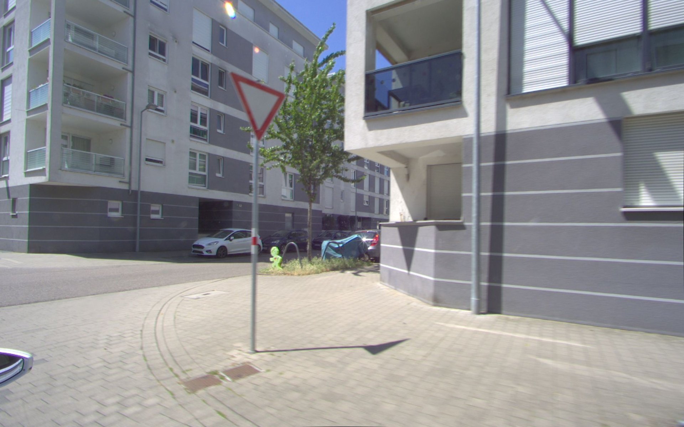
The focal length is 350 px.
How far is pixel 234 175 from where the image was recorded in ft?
79.2

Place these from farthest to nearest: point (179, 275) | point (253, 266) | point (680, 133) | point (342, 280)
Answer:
1. point (253, 266)
2. point (179, 275)
3. point (342, 280)
4. point (680, 133)

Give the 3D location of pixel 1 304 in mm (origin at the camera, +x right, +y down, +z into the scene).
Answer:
(-6330, 1513, 6505)

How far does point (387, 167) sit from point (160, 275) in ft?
24.8

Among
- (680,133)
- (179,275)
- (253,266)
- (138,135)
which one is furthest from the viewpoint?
(138,135)

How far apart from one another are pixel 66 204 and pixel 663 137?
2125 cm

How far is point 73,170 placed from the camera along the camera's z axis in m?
16.0

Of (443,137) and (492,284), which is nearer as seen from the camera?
(492,284)

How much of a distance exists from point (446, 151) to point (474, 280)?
3628mm

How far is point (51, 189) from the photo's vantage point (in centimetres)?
1656

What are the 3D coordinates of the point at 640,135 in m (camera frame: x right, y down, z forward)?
(4.42, -1.21, 5.20)

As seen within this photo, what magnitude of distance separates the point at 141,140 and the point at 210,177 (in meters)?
4.67

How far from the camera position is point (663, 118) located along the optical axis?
5.08m

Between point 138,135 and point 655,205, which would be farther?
point 138,135

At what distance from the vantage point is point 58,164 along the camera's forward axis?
15.6 meters

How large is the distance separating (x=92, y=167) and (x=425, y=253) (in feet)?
56.0

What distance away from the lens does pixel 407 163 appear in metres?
9.40

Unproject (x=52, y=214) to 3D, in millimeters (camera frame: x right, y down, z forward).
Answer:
(-13542, -259, 16318)

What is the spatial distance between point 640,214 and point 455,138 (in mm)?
2980

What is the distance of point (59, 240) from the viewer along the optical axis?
1655 cm

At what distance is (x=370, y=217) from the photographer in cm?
4807

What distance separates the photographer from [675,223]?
481 centimetres

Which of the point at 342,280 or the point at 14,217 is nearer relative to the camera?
the point at 342,280
